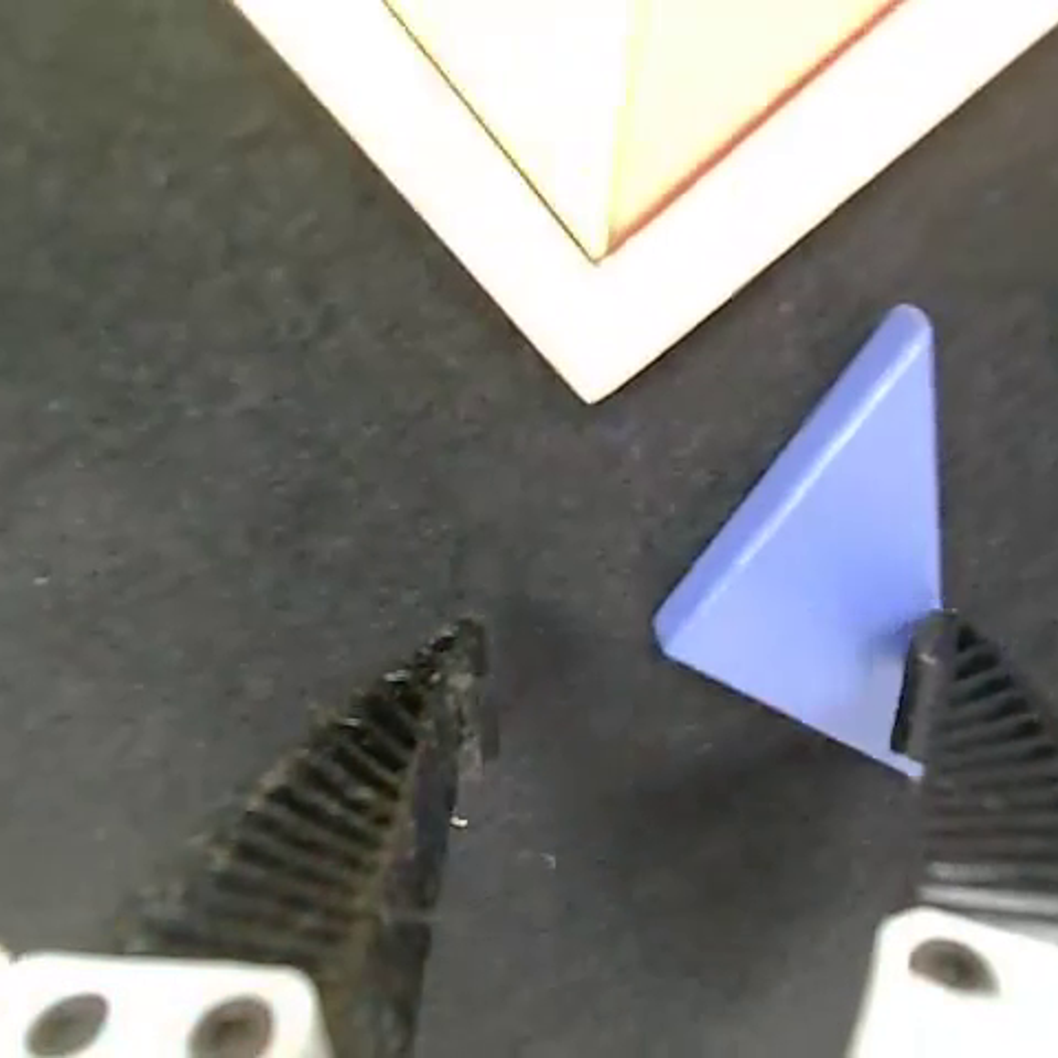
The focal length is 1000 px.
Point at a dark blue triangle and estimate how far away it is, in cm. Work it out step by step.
Pixel: (803, 600)
Edge pixels: (779, 708), (934, 393)
Apparent size = √((934 - 779)² + (708 - 393)²) = 351 px
Real size ≈ 4.6 cm
Depth = focal length · real size / apparent size = 1000 · 4.6 / 351 = 13.1 cm
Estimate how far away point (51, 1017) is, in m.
0.07
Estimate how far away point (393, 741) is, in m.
0.10
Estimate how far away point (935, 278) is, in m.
0.12
